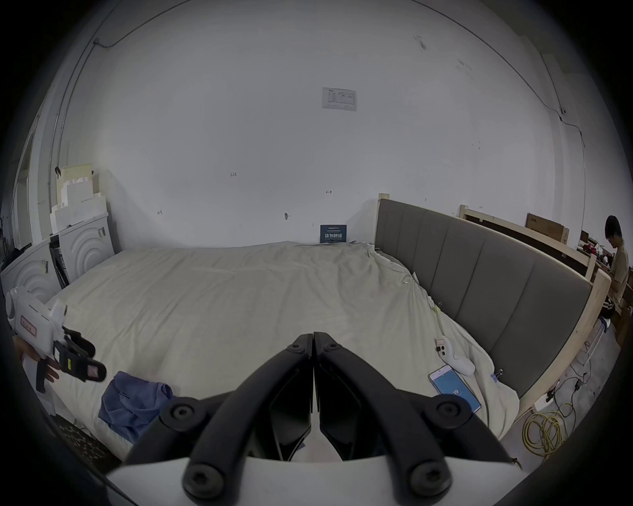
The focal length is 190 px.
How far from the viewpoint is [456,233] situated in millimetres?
475

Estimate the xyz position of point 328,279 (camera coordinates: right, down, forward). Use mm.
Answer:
(48, 102, 739)

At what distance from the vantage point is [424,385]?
30.2 cm

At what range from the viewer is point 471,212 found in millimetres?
1177

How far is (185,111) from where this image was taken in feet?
2.71

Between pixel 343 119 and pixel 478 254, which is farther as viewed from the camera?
pixel 343 119

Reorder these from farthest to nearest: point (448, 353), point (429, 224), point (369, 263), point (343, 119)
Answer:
point (343, 119)
point (369, 263)
point (429, 224)
point (448, 353)

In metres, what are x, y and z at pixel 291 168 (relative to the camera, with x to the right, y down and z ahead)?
(-0.155, -0.529, 1.082)

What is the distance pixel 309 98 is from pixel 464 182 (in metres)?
1.38

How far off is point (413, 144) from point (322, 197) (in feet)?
2.54

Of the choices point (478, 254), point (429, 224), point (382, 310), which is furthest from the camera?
point (429, 224)

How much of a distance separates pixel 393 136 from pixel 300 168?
677 millimetres

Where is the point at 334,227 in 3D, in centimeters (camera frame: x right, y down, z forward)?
(12.0, -17.3, 124.2)

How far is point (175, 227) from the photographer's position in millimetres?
1117

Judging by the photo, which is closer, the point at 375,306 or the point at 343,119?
the point at 375,306

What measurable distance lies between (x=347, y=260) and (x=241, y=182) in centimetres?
81.0

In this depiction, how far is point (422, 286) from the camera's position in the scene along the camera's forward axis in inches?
25.49

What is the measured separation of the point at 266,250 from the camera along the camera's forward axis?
1.08 meters

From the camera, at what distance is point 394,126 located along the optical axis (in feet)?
3.34

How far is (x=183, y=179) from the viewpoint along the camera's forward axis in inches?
39.81

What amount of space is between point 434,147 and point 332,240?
3.518 ft

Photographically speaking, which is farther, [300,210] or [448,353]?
[300,210]

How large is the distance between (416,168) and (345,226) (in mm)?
684
